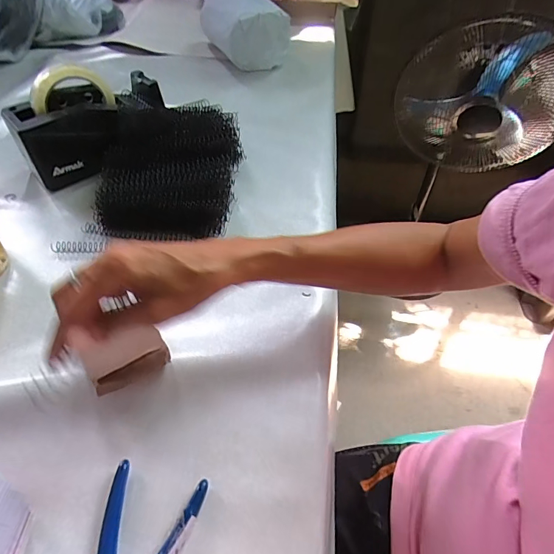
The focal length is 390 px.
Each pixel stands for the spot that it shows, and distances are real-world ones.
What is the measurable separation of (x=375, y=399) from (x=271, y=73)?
0.945 m

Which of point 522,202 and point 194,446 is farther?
point 194,446

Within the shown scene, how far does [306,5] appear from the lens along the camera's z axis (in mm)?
991

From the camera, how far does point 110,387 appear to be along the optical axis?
1.033 ft

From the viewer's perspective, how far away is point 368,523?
39.8 cm

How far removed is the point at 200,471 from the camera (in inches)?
12.00

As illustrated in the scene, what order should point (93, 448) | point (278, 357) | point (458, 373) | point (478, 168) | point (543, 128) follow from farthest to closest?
point (458, 373) > point (478, 168) > point (543, 128) > point (278, 357) > point (93, 448)

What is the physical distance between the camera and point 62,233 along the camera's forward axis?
46.8cm

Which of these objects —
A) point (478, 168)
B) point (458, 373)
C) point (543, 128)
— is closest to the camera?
point (543, 128)

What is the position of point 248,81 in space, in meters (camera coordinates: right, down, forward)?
(-0.059, -0.402, 0.793)

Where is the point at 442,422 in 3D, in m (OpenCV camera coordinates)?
(0.489, 0.432, 1.172)

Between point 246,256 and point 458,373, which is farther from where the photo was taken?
point 458,373

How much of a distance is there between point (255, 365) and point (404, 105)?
982 millimetres

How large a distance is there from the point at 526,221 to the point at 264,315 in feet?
0.770

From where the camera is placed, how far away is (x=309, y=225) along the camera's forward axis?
484 millimetres

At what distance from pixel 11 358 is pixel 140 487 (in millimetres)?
180

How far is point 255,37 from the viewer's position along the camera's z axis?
73.9cm

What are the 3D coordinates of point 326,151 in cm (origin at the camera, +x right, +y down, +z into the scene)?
(7.8, -20.1, 61.9)

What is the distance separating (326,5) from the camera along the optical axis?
0.997 meters

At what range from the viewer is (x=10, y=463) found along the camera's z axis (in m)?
0.305

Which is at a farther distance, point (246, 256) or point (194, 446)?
point (194, 446)

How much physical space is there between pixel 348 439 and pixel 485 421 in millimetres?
439

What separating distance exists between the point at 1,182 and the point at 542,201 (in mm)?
660
